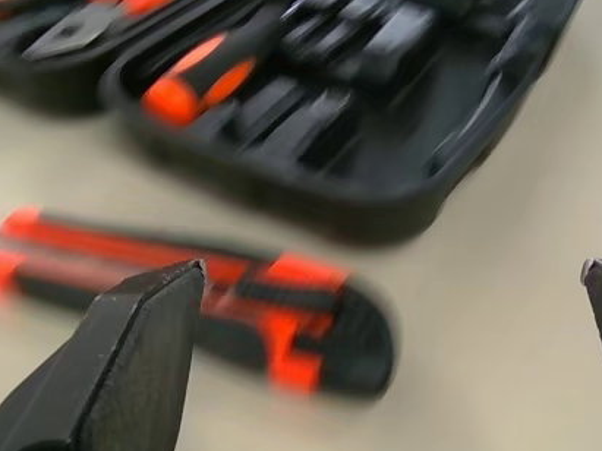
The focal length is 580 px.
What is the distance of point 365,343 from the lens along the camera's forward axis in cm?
15.4

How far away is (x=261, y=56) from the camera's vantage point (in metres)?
0.25

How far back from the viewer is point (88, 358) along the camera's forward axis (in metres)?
0.07

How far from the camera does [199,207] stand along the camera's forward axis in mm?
202

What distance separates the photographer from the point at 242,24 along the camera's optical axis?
0.877ft

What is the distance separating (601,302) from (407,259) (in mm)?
92

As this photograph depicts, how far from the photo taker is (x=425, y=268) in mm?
179

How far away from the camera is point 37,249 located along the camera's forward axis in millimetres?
184

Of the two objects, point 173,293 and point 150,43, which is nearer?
point 173,293

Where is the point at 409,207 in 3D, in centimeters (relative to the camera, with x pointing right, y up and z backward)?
(3.5, 0.6, -18.3)

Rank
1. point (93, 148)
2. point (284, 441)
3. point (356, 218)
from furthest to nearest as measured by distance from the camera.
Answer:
point (93, 148) → point (356, 218) → point (284, 441)

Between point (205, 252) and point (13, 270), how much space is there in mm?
57

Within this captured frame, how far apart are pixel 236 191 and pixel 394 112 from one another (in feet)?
0.27

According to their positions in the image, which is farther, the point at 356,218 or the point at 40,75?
the point at 40,75

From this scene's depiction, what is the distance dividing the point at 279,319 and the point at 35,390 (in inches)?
3.87

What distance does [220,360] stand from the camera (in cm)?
15.9

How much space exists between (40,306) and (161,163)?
72 millimetres

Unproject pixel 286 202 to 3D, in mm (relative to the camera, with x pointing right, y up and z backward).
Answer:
(-5, 7, -194)

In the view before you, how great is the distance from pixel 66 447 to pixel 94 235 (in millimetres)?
138

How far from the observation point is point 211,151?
200mm

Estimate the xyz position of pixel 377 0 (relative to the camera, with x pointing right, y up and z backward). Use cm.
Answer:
(3.6, 10.7, -27.5)

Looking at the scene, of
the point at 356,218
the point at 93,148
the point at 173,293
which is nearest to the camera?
the point at 173,293
